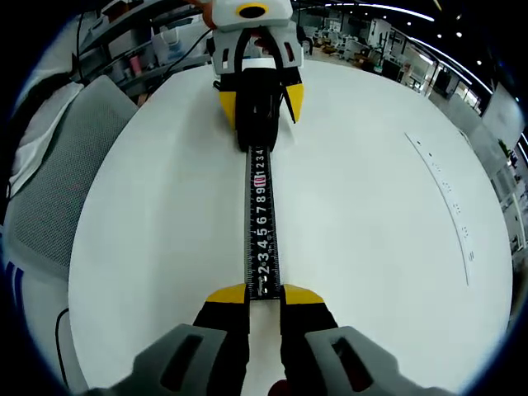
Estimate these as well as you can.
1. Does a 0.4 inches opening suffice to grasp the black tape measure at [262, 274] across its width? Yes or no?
no
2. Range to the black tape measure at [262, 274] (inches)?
approximately 4.7 inches
